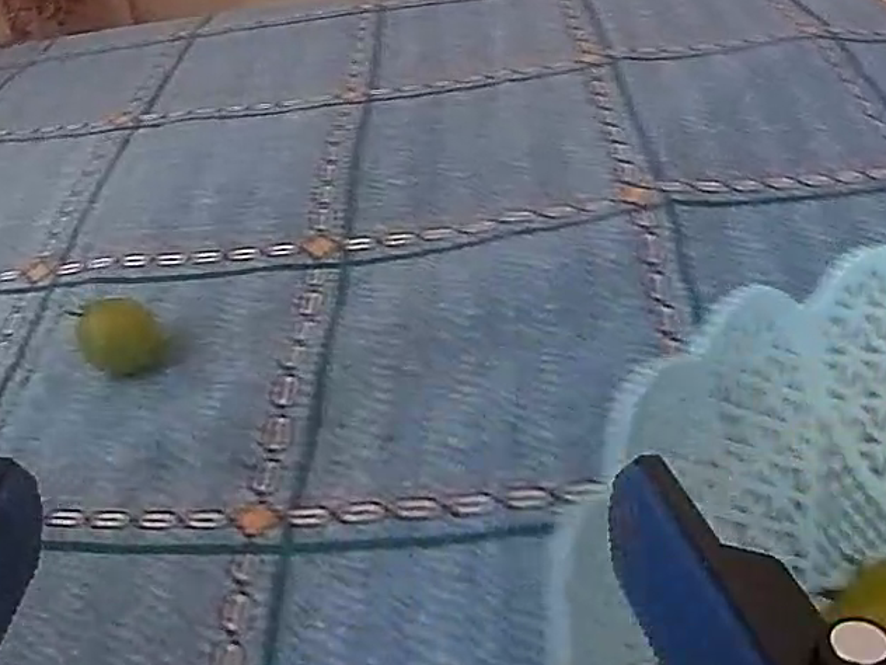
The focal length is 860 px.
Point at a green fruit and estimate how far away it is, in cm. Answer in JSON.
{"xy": [119, 333], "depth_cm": 29.5}
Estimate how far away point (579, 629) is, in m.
0.13
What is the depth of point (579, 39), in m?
0.44
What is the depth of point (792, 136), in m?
0.33
